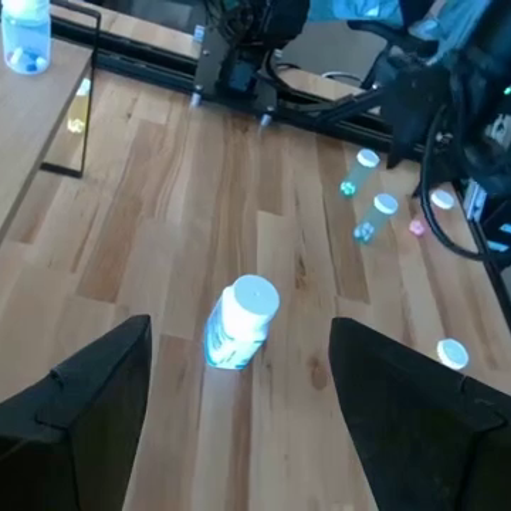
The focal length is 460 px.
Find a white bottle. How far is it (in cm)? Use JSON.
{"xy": [247, 305], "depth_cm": 35.5}
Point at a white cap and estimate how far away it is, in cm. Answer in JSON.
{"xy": [452, 352], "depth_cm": 41.0}
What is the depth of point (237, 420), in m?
0.384
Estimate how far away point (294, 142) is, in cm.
66.5
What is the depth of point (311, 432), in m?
0.395
